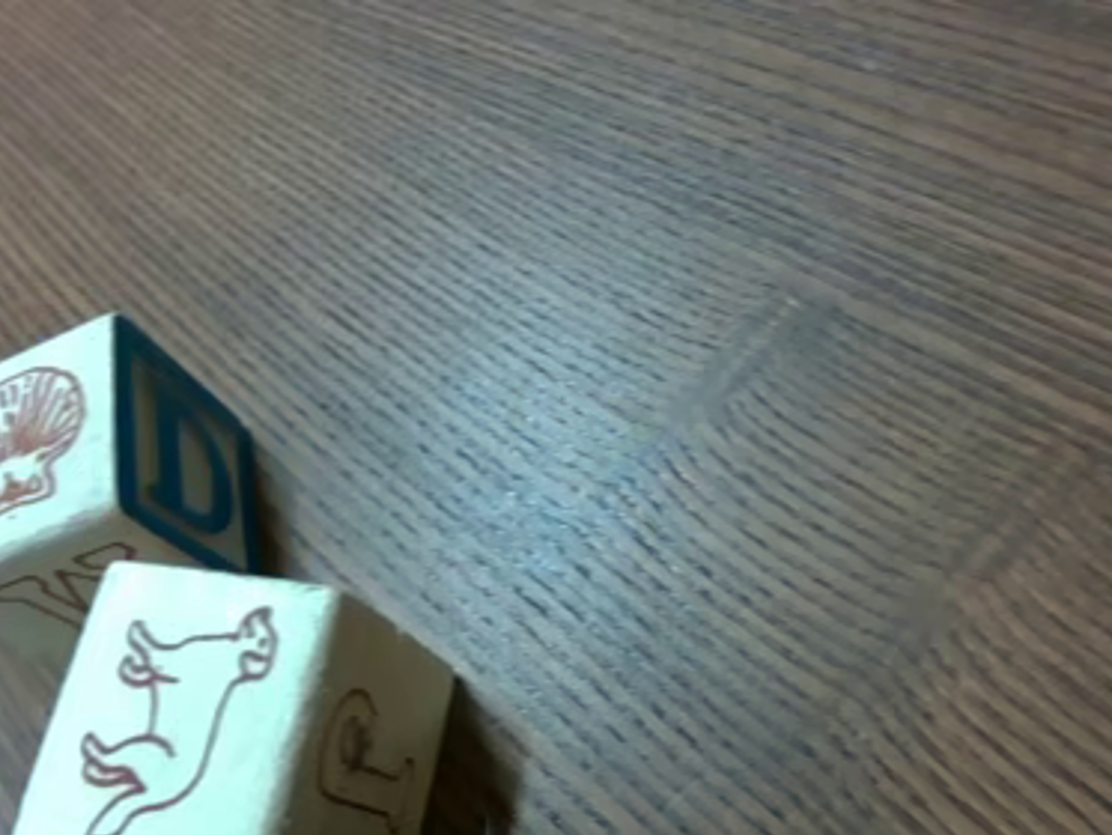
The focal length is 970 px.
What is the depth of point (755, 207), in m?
0.128
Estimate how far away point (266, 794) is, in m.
0.085
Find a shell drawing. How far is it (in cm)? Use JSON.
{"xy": [19, 427], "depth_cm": 11.5}
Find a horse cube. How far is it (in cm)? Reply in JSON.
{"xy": [231, 776], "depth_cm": 8.7}
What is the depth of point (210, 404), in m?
0.134
